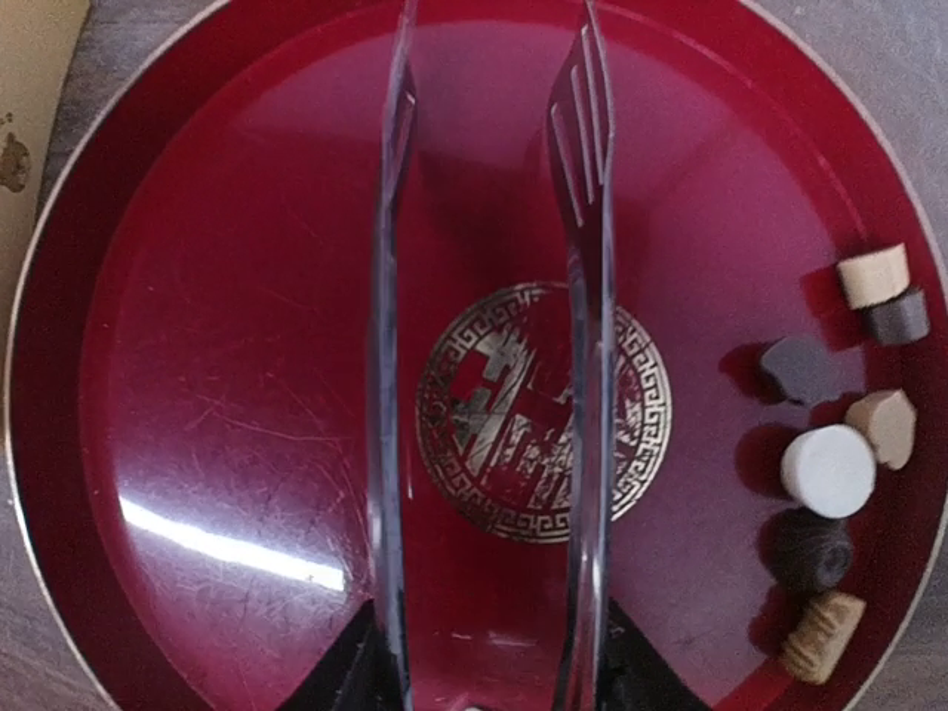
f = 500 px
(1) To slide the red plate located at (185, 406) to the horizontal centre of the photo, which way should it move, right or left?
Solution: right
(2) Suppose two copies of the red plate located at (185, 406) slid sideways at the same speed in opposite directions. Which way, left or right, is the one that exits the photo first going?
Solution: left
